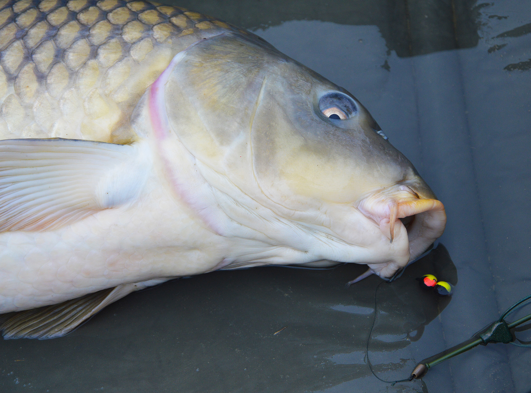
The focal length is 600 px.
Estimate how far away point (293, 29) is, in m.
0.492
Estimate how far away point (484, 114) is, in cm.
43.6
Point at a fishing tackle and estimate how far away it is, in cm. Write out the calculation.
Position in the image: (435, 285)
Edge pixels: (417, 278), (451, 291)
Size in the image = √((451 - 417)² + (291 - 278)²) = 36 px
Actual size ≈ 2.3 cm
Distance = focal length × actual size / size in the image = 600 × 2.3 / 36 = 38.3 cm
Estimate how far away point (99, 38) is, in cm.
35.6
